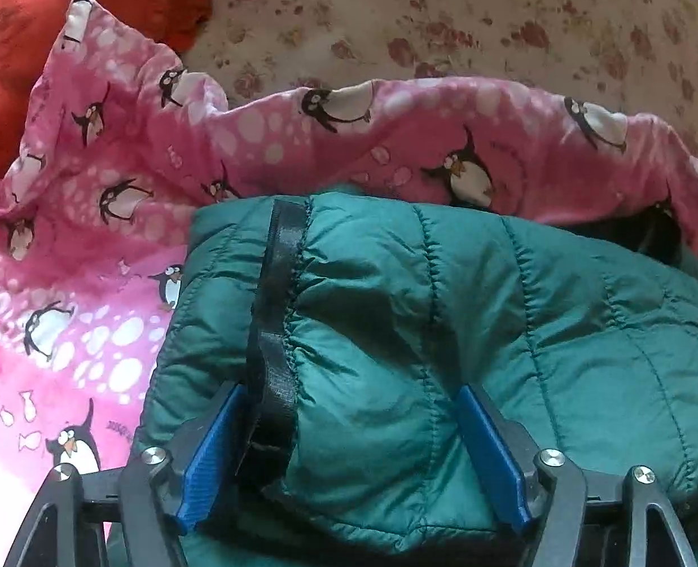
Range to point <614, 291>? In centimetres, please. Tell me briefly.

The z-distance from the camera to point <614, 291> is 12.4 centimetres.

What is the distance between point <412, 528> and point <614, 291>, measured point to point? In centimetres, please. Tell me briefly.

The distance from point <412, 528> to point <614, 291> is 13.0 centimetres.

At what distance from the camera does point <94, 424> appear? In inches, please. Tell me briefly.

The distance between the lens and point <94, 424> is 5.3 inches.

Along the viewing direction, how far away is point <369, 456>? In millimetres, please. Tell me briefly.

From the lens, point <369, 456> is about 85 millimetres away.

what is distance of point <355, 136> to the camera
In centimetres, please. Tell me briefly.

From the lens, point <355, 136> is about 21.8 centimetres away.

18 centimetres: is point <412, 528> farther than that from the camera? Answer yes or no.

no

